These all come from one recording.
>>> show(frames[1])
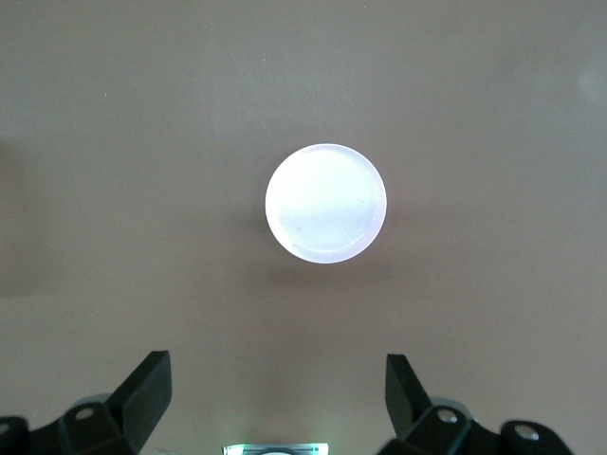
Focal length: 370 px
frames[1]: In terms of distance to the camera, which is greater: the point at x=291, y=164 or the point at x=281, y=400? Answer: the point at x=281, y=400
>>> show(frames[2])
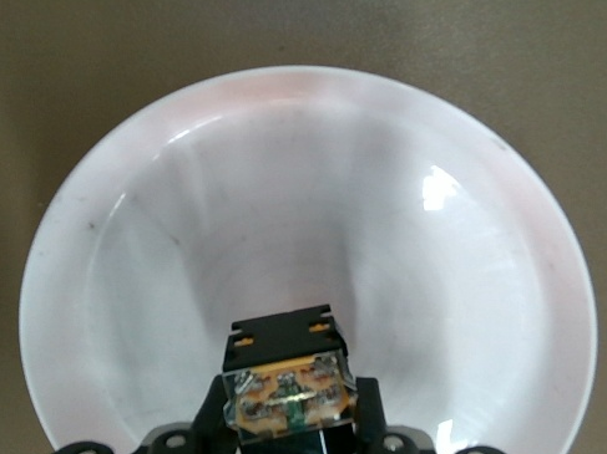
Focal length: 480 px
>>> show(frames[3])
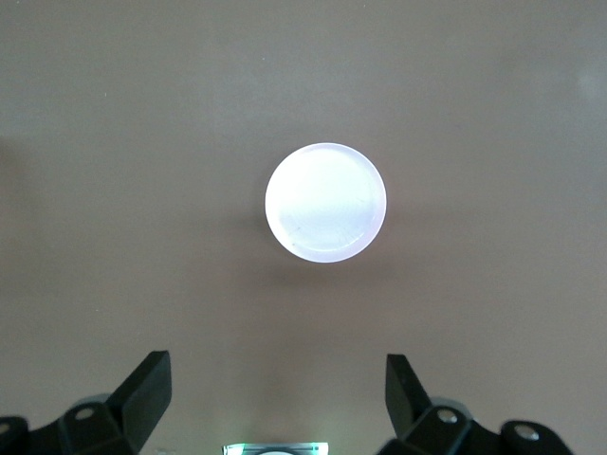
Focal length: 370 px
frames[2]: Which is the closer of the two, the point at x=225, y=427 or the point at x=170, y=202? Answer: the point at x=225, y=427
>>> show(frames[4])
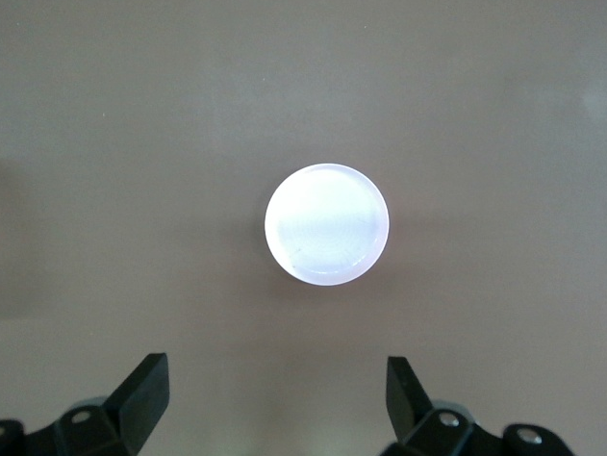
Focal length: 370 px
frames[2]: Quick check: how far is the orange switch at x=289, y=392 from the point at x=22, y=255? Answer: approx. 11 centimeters
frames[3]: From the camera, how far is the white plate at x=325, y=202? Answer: approx. 57 centimeters
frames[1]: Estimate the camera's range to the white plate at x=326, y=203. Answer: approx. 57 centimeters
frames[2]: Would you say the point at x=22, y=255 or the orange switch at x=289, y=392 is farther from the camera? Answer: the point at x=22, y=255
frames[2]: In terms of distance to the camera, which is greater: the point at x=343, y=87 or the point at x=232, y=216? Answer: the point at x=232, y=216
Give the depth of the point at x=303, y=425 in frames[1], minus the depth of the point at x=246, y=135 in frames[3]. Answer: 11 centimeters
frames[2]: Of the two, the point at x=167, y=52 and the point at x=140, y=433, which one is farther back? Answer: the point at x=140, y=433
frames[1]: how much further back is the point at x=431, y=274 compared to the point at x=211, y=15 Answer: approx. 8 centimeters
